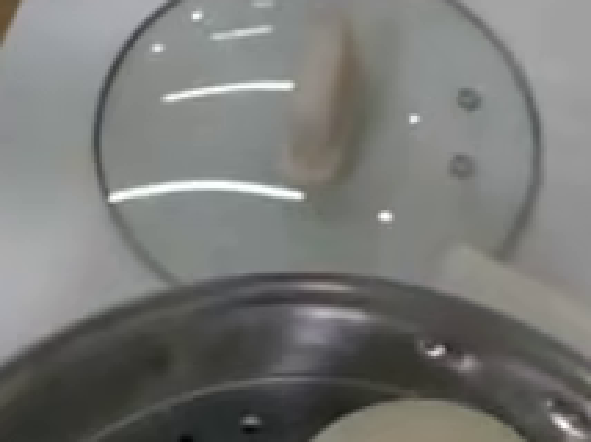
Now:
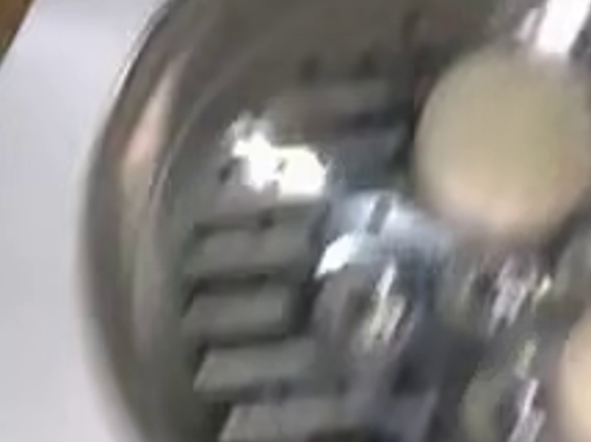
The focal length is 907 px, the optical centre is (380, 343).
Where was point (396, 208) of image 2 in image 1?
out of view
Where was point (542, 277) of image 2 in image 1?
out of view
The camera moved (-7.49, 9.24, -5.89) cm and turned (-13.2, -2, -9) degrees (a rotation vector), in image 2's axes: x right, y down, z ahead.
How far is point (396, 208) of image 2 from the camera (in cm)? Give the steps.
In image 1: out of view, so can't triangulate
Depth: about 38.9 cm
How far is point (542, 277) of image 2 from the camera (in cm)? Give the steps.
In image 1: out of view, so can't triangulate
Depth: about 38.8 cm
